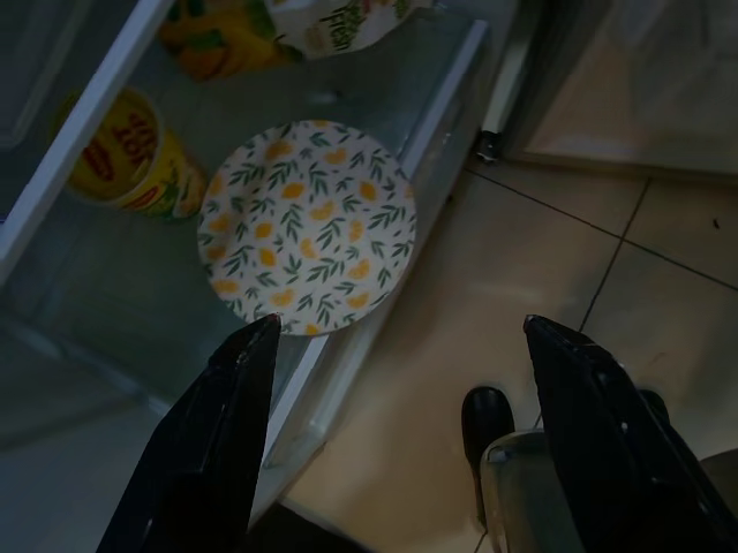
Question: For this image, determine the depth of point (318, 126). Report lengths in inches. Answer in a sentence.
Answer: In this image, the depth of point (318, 126) is roughly 11.6 inches.

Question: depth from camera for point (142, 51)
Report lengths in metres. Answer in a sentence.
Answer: The distance between the lens and point (142, 51) is 0.159 metres.

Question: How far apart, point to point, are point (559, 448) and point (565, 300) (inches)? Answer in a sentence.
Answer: The distance of point (559, 448) from point (565, 300) is about 20.4 inches.

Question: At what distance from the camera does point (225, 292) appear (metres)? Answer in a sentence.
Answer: Relative to the camera, point (225, 292) sits at a depth of 0.282 metres.

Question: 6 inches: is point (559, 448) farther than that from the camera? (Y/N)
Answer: N

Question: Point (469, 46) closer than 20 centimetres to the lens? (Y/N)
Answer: N

